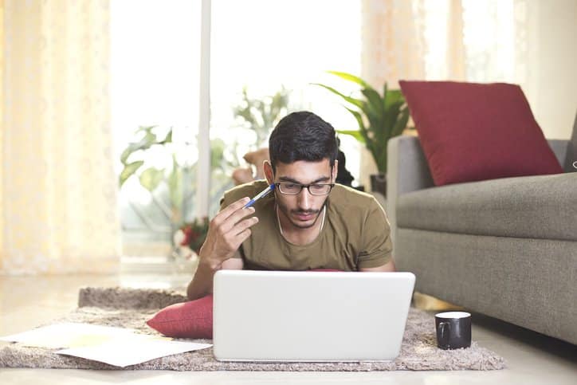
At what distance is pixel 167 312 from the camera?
2.19m

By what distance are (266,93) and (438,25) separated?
1167mm

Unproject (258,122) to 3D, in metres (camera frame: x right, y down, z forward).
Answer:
(-0.19, -0.45, 4.97)

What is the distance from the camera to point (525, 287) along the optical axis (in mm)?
2123

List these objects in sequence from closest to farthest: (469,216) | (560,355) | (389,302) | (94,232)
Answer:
(389,302) → (560,355) → (469,216) → (94,232)

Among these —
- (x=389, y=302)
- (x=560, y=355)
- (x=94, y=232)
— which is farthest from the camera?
(x=94, y=232)

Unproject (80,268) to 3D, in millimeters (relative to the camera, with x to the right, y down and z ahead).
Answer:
(-1276, 464, 4707)

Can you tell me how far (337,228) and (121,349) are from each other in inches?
27.0

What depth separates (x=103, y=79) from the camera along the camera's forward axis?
15.6ft

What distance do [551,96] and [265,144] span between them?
166 cm

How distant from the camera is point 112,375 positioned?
67.9 inches

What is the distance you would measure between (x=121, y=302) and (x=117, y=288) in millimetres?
84

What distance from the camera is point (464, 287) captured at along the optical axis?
258 centimetres

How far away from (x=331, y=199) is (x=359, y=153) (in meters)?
2.70

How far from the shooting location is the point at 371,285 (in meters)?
1.67

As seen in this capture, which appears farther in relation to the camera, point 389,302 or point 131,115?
point 131,115

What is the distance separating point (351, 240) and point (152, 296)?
1.04 metres

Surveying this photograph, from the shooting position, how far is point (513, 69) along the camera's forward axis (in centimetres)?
457

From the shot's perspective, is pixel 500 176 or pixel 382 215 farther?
pixel 500 176

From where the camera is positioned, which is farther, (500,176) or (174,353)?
(500,176)

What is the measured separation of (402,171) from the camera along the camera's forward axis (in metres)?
3.32

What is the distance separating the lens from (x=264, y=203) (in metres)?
2.20

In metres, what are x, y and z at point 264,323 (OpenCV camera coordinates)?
(-0.05, 0.29, 1.71)
